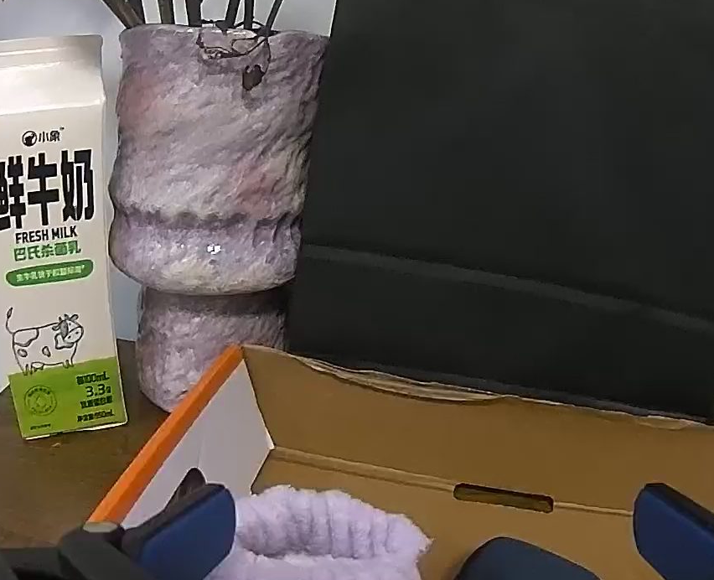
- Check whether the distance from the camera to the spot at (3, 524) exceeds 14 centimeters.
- Yes.
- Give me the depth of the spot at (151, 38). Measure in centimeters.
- About 29.8 centimeters.
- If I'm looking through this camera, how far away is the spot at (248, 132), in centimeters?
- About 31.8 centimeters.
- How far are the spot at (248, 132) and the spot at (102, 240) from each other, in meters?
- About 0.102 meters.
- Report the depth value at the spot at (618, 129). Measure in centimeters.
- About 29.0 centimeters.
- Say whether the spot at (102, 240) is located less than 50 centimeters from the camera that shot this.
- Yes.
